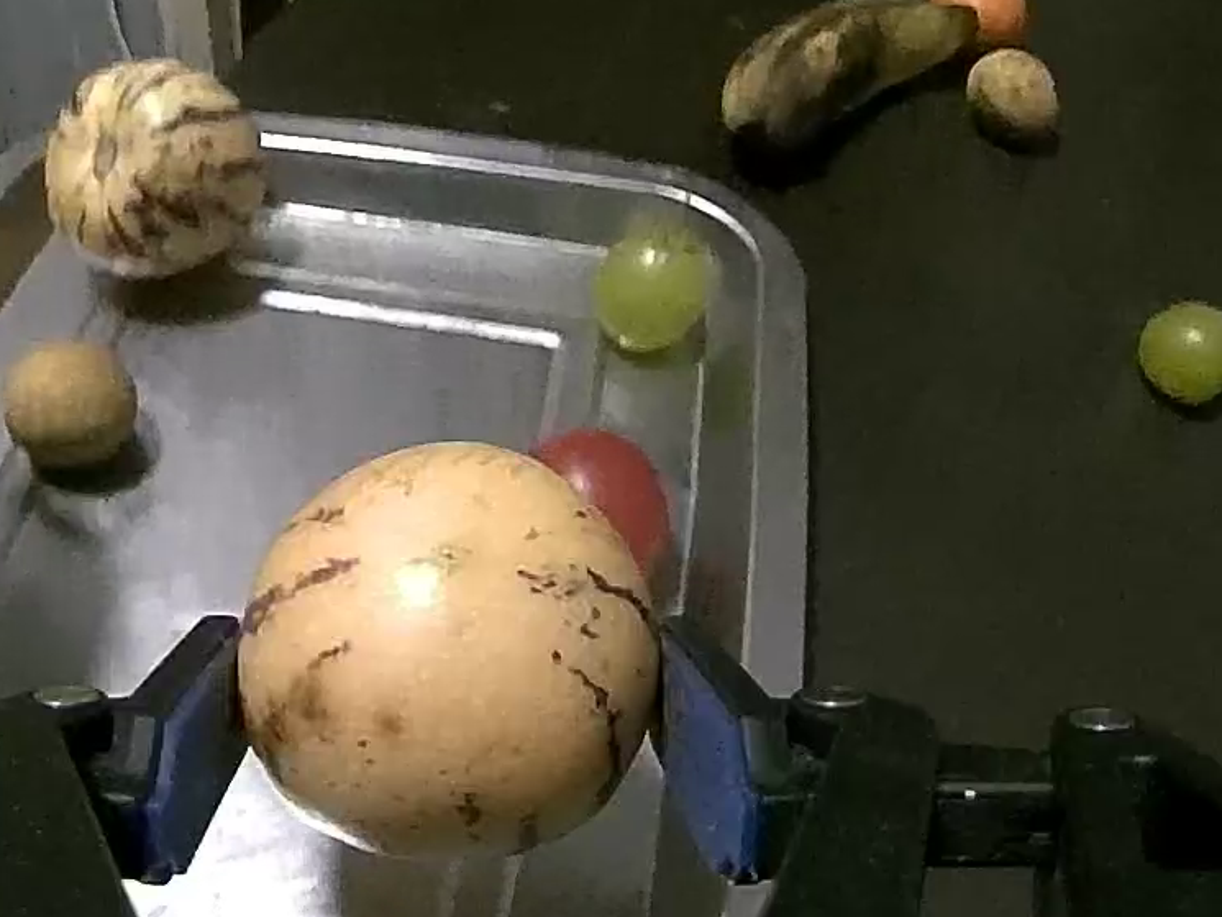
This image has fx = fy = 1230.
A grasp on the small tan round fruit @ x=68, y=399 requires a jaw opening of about 0.03 metres.
